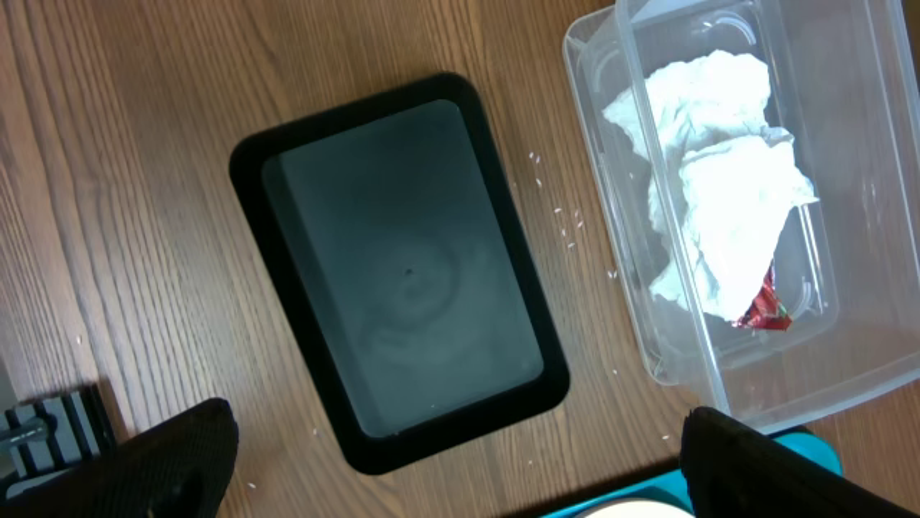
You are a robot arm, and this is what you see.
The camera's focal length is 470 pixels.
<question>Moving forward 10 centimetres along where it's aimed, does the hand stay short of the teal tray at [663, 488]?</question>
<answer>Yes.</answer>
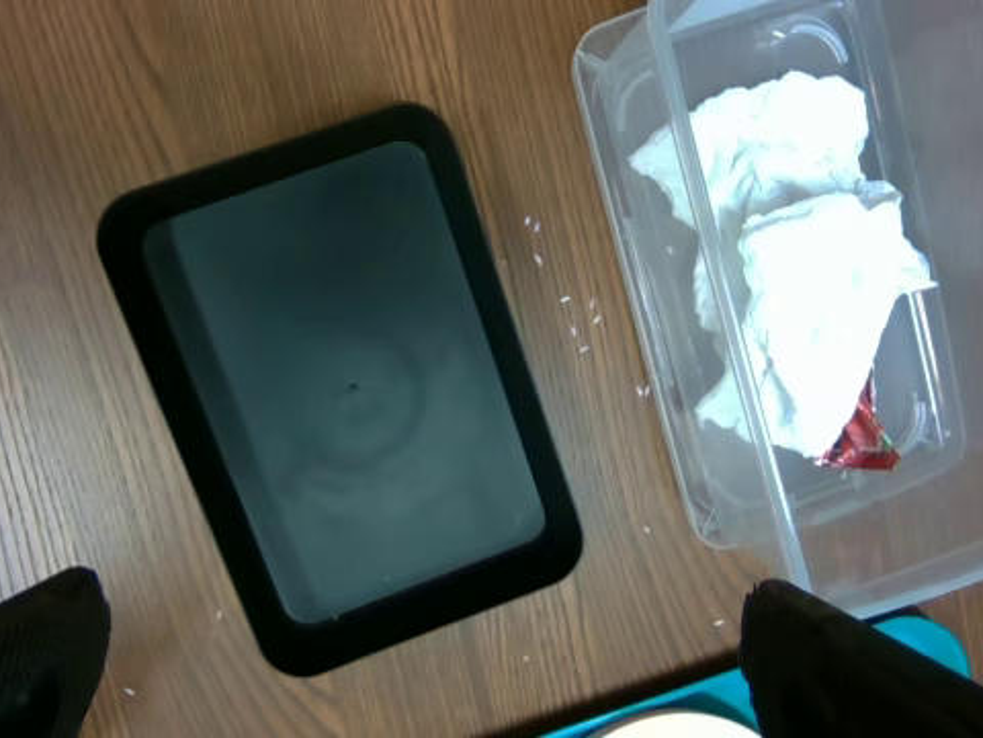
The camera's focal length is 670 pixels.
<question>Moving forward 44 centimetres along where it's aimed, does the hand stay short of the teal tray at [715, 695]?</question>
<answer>No.</answer>
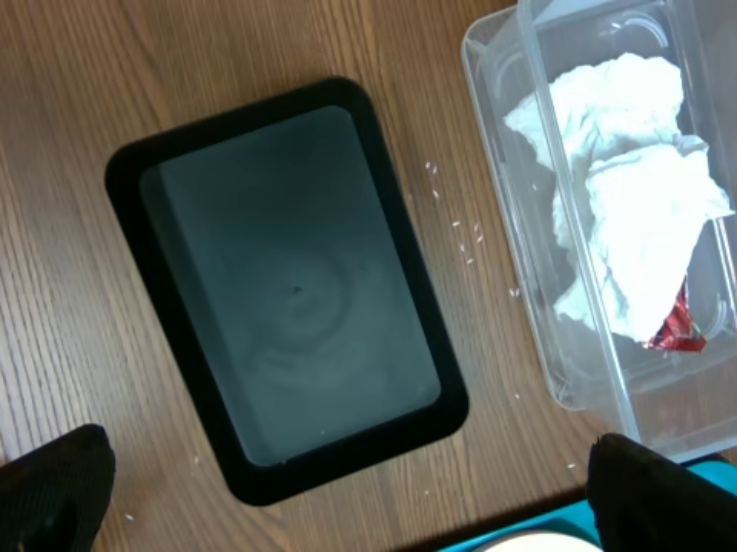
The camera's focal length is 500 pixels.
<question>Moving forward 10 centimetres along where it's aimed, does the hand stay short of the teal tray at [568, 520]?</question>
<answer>Yes.</answer>
